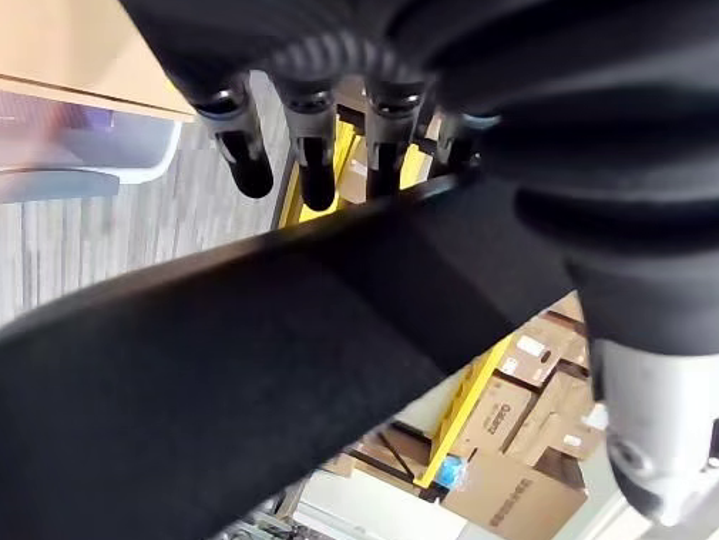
Q1. Am I right that the surface at 417,314 is closer to the camera than the surface at 57,489, or not? Reply YES or NO.
A1. NO

Q2. What's the camera's distance to the surface at 528,297?
A2. The camera is 4.7 inches from the surface at 528,297.

Q3. Using depth, how far is the surface at 477,339 from the surface at 628,332?
A3. roughly 1.6 inches

